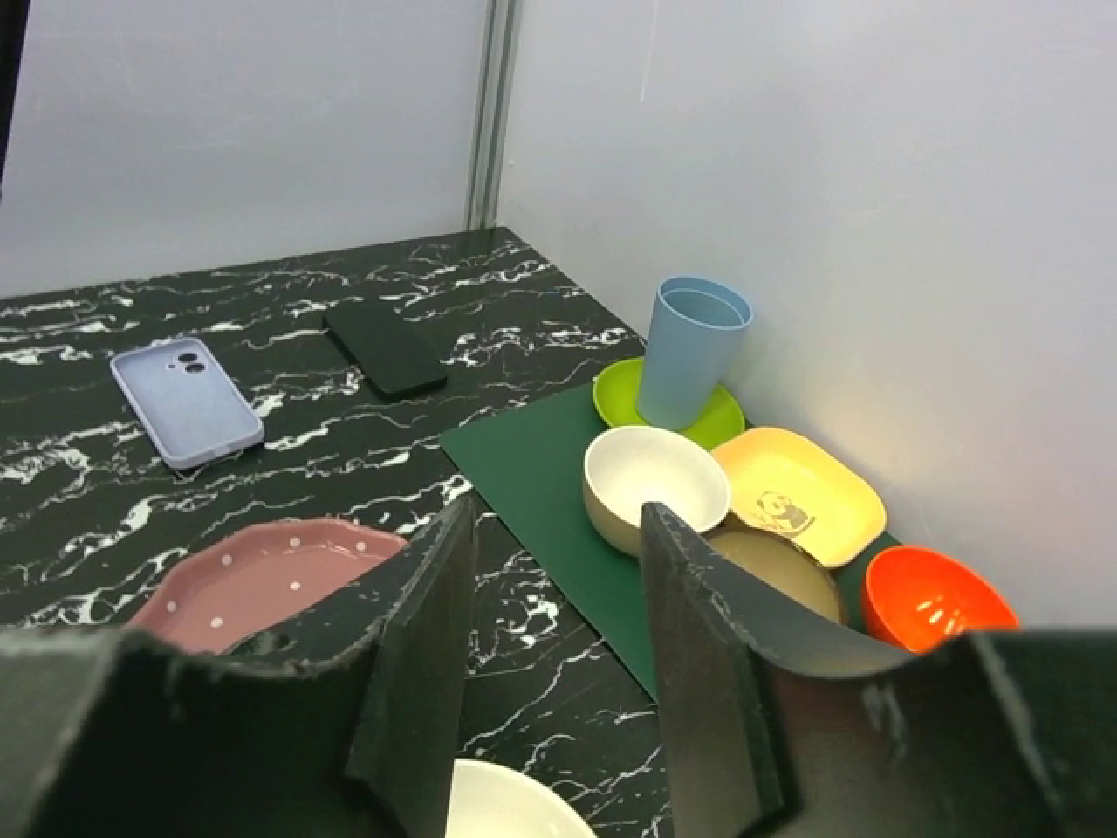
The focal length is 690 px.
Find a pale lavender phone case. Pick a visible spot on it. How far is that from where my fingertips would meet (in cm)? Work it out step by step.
Where the fingertips would meet: pixel (557, 515), depth ≈ 14.9 cm
Pale lavender phone case: pixel (184, 402), depth ≈ 56.3 cm
Ahead = object depth - fingertip depth = 56.3 - 14.9 = 41.4 cm
Right of the fingertips ≈ -31.4 cm
Down from the fingertips ≈ -3.9 cm
Total distance = √(ahead² + right² + down²) = √(41.4² + (-31.4)² + (-3.9)²) = 52.1 cm
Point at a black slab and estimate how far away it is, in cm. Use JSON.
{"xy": [388, 350], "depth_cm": 67.0}
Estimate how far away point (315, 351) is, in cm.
65.4
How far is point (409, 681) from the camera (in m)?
0.086
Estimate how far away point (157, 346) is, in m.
0.606
